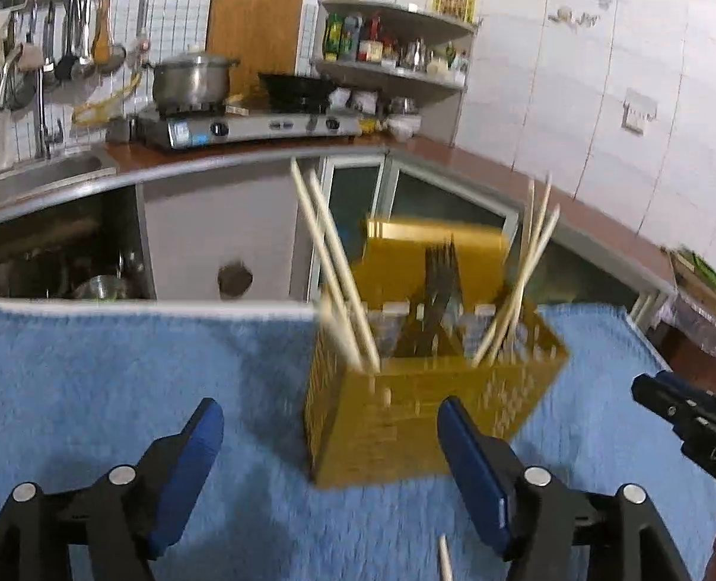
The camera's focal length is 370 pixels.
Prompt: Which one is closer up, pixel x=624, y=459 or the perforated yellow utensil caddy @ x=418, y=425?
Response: The perforated yellow utensil caddy @ x=418, y=425 sits closer.

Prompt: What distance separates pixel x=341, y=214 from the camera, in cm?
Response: It's about 132.5 centimetres away.

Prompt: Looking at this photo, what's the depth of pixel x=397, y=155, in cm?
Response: I'd say 128.0 centimetres.

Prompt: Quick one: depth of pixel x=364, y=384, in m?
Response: Depth: 0.168 metres.

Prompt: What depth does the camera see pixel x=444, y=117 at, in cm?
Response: 166.7 centimetres from the camera.

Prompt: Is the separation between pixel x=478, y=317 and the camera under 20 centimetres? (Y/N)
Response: N

